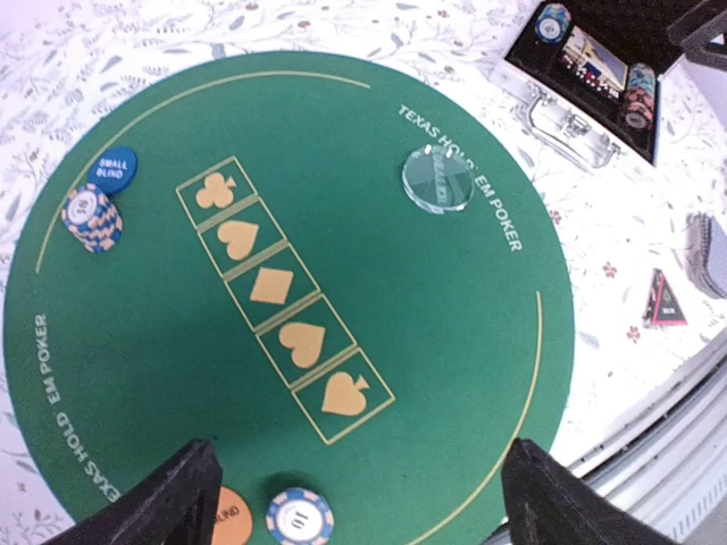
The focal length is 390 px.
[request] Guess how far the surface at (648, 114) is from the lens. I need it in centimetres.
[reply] 33.3
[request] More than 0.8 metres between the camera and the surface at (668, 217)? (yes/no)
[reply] no
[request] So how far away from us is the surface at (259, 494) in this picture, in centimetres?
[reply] 22.0
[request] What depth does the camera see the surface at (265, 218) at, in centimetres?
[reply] 28.2
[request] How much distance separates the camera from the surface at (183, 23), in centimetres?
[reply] 35.2
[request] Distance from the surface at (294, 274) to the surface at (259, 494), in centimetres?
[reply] 15.5
